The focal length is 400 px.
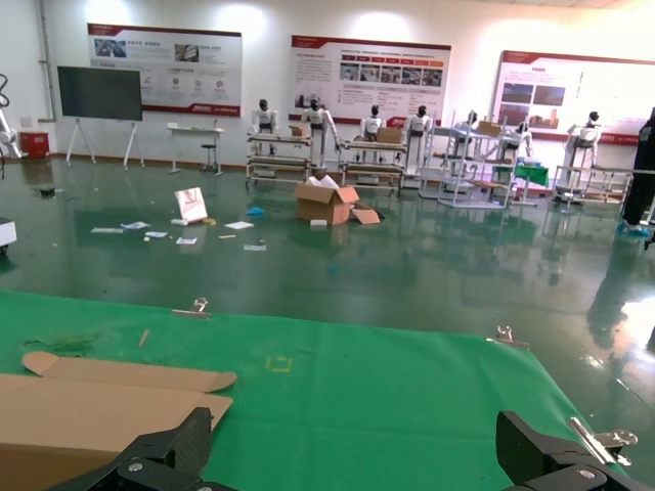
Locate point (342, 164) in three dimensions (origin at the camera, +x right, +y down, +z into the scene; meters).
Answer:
(0.194, -1.288, 6.161)

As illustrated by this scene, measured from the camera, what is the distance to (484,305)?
272.8 cm

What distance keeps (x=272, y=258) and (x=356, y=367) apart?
2745mm

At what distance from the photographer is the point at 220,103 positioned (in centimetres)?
641.7

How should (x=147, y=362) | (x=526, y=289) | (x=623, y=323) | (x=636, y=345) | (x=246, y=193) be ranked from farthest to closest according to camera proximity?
(x=246, y=193) > (x=526, y=289) > (x=623, y=323) > (x=636, y=345) > (x=147, y=362)

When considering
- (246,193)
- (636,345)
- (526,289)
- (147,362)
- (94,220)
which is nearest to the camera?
(147,362)

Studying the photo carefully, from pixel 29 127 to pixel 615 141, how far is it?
9065mm

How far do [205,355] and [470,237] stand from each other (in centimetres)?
401.2

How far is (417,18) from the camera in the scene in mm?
5970

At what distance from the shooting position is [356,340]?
2.350 ft

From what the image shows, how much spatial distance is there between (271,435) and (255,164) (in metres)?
6.051

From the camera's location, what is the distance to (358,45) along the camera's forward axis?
6.102m

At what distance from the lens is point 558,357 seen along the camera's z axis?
212.7cm

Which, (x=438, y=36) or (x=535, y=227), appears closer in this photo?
(x=535, y=227)

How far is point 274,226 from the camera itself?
419.9cm

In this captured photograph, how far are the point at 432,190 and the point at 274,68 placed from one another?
123.28 inches

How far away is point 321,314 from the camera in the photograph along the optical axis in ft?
8.143

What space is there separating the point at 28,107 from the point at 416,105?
240.97 inches

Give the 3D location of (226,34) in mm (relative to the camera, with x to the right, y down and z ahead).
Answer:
(-1583, -3290, 6115)

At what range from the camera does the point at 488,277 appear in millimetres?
3223

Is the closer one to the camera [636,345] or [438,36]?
[636,345]

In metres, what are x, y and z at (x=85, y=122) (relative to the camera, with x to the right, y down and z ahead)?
(-4.026, -2.077, 6.544)
